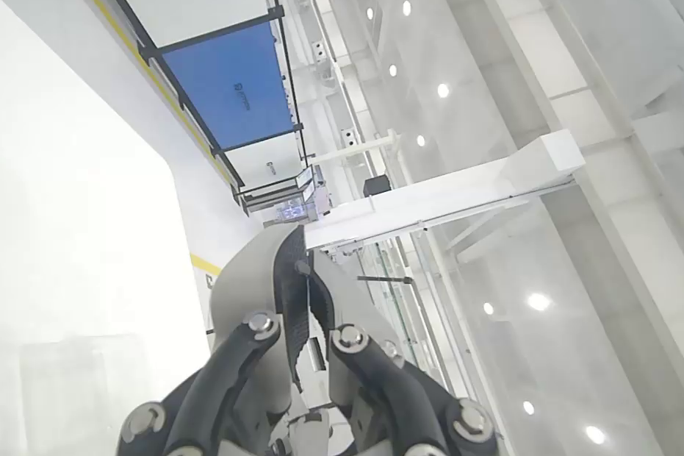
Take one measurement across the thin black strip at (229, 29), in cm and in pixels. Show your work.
Physical span ≈ 92.3 cm
Edges: (162, 53), (284, 10)
Apparent span = √((284 − 162)² + (53 − 10)²) = 129 px
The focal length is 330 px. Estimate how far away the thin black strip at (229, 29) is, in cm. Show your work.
Depth = focal length × physical span / apparent span = 330 × 92.3 / 129 = 236.1 cm
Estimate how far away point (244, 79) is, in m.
2.773
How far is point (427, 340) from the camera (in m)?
5.119
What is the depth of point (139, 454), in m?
0.068
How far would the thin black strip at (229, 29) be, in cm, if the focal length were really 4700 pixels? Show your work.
Depth = focal length × physical span / apparent span = 4700 × 92.3 / 129 = 3362.9 cm
